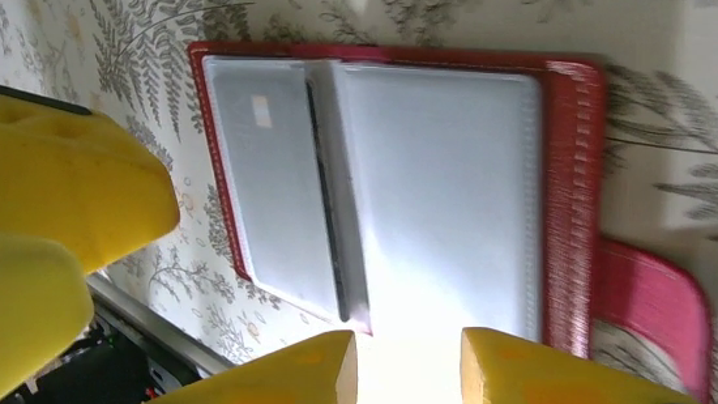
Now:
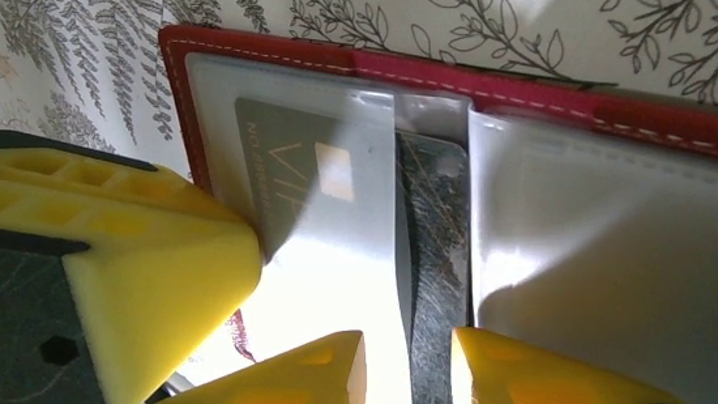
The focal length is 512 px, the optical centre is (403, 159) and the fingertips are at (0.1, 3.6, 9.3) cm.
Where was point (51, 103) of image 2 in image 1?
[126, 124]
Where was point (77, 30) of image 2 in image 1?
[147, 67]
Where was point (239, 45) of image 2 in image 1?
[231, 48]
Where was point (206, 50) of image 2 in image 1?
[213, 53]
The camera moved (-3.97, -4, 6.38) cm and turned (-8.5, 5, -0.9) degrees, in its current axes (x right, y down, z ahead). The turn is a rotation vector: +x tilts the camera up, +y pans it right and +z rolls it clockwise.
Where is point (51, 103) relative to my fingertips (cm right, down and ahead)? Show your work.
Same point in image 1: (126, 124)
Lens distortion: small
Without the rotation = (126, 124) rotated by (8.5, -5, 0.9) degrees = (59, 37)
Disparity in y = 37 − 103 = -66 px
Pixels from centre = 37 − 159 = -122 px
Depth = (focal length × move down − pixels from centre × move ahead) / disparity = (512 × (-4) − (-122) × 6.38) / (-66) = (-2048 − (-778.36)) / (-66) = -1269.64 / (-66) = 19.2 cm
Right of the camera ≈ -13.4 cm
Down from the camera ≈ -2.1 cm
Offset = (right, down, depth) − fingertips = (-13.4, -2.1, 19.2) − (0.1, 3.6, 9.3) = (-13.5, -5.7, 9.9) cm
Between the fingers? no
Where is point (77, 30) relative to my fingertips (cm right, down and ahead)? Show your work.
Same point in image 1: (147, 67)
Lens distortion: small
Without the rotation = (147, 67) rotated by (8.5, -5, 0.9) degrees = (79, -26)
Disparity in y = -26 − 30 = -56 px
Pixels from centre = -26 − 159 = -185 px
Depth = (focal length × move down − pixels from centre × move ahead) / disparity = (512 × (-4) − (-185) × 6.38) / (-56) = (-2048 − (-1180.3)) / (-56) = -867.7 / (-56) = 15.5 cm
Right of the camera = (x − centre x) × depth / focal length = (77 − 403) × 15.5 / 512 = -9.9 cm
Down from the camera = (y − centre y) × depth / focal length = (30 − 159) × 15.5 / 512 = -3.9 cm
Offset = (right, down, depth) − fingertips = (-9.9, -3.9, 15.5) − (0.1, 3.6, 9.3) = (-10.0, -7.5, 6.2) cm
Between the fingers? no
